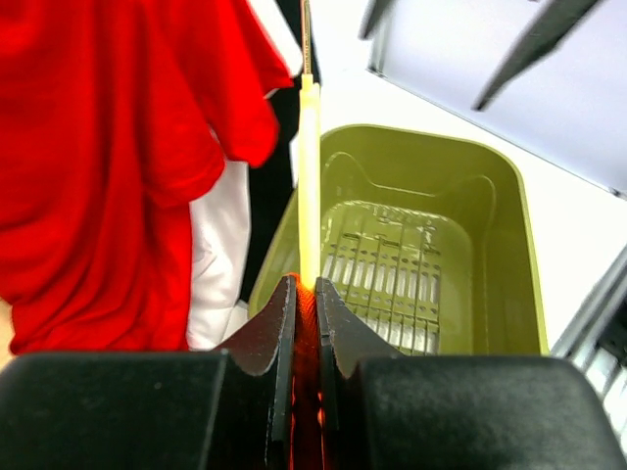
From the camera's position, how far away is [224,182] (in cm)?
49.0

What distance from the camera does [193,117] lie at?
0.323m

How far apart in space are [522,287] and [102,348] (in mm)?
465

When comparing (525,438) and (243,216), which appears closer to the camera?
(525,438)

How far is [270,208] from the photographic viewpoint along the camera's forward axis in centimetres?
59.9

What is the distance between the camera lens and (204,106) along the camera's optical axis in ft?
1.191

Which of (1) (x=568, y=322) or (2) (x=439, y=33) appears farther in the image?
(2) (x=439, y=33)

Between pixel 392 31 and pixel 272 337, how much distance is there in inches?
41.46

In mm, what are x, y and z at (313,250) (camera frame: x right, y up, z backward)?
(-1, -4, -131)

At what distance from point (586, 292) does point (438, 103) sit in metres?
0.589

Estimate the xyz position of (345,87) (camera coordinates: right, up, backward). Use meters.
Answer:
(0.075, 0.374, -0.943)

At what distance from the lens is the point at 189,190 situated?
0.355m

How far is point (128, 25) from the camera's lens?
0.848 feet

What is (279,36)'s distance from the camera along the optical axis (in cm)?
39.6

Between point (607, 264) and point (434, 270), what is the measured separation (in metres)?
0.297

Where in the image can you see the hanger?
(309, 176)

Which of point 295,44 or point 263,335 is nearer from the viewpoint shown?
point 263,335

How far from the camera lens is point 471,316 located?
1.698 feet
